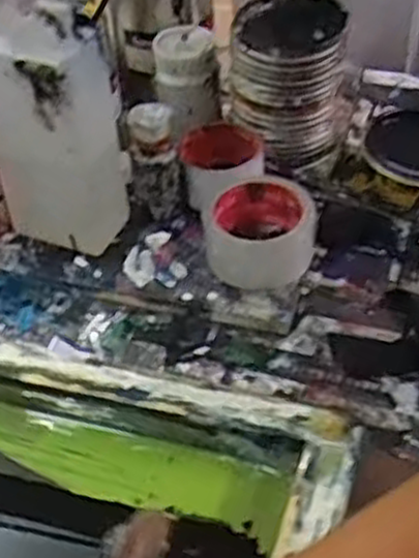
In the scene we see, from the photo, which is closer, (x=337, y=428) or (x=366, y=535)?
(x=366, y=535)

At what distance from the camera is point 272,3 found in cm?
76.1

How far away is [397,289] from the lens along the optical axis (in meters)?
0.687

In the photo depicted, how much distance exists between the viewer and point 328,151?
770 mm

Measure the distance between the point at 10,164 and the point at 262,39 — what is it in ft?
0.795

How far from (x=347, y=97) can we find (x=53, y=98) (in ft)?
1.235

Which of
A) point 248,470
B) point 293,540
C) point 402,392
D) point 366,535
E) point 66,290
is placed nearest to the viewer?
point 366,535

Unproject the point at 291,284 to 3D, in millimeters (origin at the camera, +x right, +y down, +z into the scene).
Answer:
(69, 5, 687)

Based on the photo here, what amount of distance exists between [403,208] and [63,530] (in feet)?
1.349

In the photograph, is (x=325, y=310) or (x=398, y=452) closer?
(x=398, y=452)

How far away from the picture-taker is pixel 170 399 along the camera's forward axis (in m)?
0.571

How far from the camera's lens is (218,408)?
1.834 ft

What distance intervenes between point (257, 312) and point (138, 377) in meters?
0.132

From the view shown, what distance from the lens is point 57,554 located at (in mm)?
533

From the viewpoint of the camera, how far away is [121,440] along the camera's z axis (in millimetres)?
591

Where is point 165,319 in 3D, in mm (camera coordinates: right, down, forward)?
(-37, 34, 679)

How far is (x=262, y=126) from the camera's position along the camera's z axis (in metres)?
0.760

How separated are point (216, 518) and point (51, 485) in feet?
0.402

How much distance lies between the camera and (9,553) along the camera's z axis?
0.540m

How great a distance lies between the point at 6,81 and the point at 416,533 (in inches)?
17.24

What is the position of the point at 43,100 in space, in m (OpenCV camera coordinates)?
(-0.126, -0.136, 0.616)

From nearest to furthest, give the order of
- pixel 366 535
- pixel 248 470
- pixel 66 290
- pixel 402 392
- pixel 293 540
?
pixel 366 535
pixel 293 540
pixel 248 470
pixel 402 392
pixel 66 290
